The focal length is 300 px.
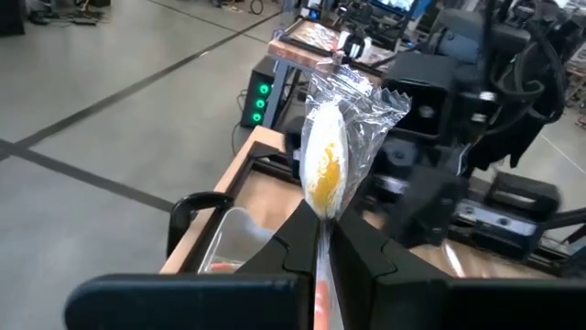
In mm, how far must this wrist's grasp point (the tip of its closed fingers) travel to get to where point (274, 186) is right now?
498

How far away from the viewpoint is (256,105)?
218.0cm

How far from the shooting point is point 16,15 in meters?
2.437

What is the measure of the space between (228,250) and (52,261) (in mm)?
1218

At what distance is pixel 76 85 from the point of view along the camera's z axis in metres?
2.200

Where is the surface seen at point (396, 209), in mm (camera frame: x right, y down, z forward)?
(63, 26, 185)

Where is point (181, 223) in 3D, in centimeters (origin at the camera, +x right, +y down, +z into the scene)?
(-17.9, 8.8, 46.8)

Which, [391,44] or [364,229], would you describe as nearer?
[364,229]

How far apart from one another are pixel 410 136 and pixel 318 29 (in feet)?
6.691

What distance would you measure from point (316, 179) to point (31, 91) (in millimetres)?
2675

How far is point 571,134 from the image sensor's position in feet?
15.034

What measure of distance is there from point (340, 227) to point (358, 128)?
3.1 centimetres

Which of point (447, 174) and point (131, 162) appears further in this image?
point (131, 162)

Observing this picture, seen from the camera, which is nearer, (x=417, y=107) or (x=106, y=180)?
(x=417, y=107)

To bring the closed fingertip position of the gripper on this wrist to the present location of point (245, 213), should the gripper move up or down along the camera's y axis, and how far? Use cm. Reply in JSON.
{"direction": "down", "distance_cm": 4.5}

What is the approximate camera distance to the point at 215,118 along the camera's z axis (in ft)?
7.896

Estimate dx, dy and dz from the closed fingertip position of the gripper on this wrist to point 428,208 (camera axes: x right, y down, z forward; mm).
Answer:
(73, 6, 74)

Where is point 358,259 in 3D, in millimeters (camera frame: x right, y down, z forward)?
(14, 21, 68)

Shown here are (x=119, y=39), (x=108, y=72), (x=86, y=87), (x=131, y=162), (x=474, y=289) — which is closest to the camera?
(x=474, y=289)

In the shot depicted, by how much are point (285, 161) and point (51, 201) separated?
1.373 m

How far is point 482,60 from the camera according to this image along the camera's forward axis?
21.3 cm

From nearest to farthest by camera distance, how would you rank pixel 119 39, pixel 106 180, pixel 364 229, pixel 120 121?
pixel 364 229
pixel 106 180
pixel 120 121
pixel 119 39

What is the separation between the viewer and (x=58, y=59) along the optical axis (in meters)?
2.400

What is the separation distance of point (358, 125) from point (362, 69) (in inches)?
60.57

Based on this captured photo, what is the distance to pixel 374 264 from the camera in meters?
0.063

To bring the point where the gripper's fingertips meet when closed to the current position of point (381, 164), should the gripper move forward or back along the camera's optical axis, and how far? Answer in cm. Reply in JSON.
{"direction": "forward", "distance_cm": 11.0}

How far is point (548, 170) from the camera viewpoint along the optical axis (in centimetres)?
329.8
